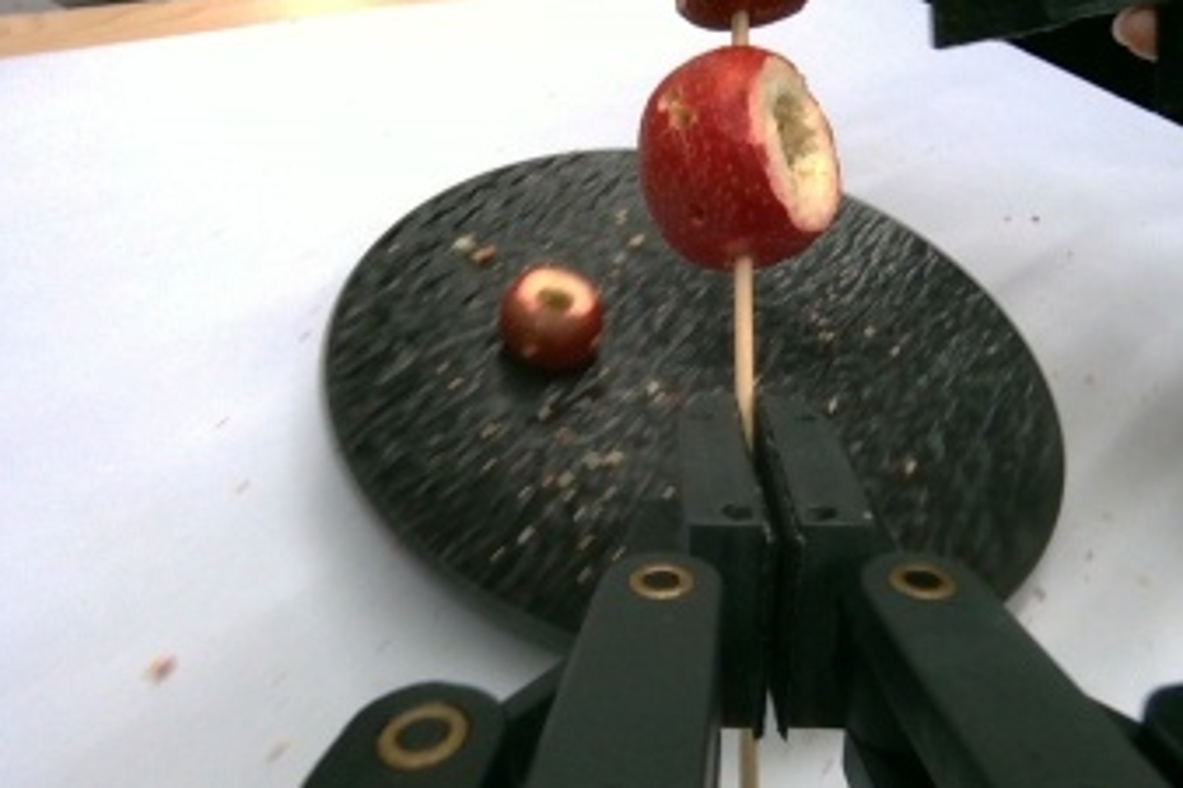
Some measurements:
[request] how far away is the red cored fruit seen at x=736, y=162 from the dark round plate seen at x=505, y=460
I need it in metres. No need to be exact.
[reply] 0.12 metres
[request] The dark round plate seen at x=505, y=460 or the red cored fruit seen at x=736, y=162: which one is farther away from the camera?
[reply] The dark round plate
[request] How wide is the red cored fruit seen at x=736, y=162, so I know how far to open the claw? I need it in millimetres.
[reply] 24 millimetres
